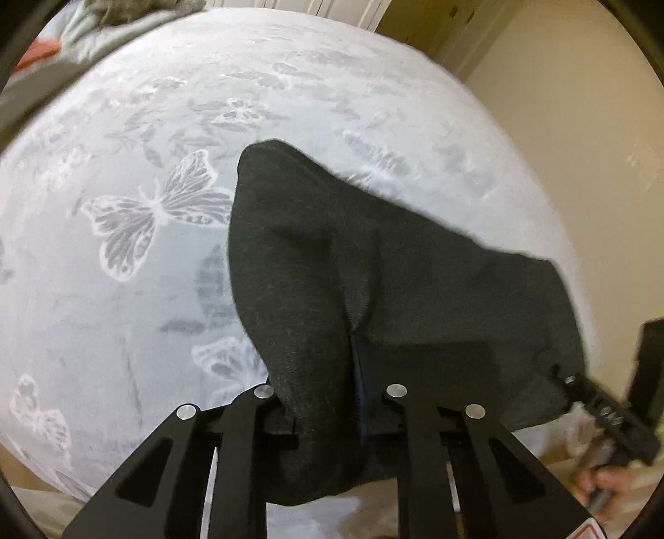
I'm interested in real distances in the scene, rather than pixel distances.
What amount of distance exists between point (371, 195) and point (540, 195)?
1.795 feet

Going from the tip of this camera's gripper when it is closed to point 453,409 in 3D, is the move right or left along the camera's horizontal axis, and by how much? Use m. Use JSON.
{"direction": "right", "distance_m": 0.040}

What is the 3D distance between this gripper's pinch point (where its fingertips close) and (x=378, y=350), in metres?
0.041

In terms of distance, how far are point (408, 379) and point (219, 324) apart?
0.122 metres

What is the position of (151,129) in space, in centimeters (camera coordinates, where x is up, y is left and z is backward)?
(15.7, 19.1, -18.4)

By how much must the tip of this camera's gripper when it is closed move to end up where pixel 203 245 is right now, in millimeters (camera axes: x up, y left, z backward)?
(58, 88, -25)

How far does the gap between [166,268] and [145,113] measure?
224mm

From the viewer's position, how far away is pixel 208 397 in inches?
4.70

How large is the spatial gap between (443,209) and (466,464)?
0.835 feet

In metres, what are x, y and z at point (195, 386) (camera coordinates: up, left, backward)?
(-0.059, 0.077, -0.119)

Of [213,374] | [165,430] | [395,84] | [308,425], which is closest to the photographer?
[165,430]

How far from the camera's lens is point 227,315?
143mm

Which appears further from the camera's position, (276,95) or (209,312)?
(276,95)

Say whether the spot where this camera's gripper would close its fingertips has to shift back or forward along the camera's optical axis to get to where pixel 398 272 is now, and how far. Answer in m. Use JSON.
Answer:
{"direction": "forward", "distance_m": 0.055}

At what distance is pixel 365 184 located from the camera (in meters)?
0.231

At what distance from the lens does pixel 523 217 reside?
34.2cm

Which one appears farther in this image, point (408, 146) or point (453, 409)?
point (408, 146)

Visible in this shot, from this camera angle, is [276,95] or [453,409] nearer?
[453,409]

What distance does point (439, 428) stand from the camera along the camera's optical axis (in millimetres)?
63

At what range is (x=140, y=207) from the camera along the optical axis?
0.493ft

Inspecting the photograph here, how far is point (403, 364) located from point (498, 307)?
118 millimetres

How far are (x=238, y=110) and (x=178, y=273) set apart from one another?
0.208 metres

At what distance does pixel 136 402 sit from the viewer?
0.332 ft

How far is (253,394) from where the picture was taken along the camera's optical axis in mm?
81

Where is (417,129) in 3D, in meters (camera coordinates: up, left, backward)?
(0.234, -0.129, -0.336)

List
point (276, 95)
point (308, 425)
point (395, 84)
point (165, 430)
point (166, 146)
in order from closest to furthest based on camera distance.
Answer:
point (165, 430)
point (308, 425)
point (166, 146)
point (276, 95)
point (395, 84)

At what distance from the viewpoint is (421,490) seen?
0.041 meters
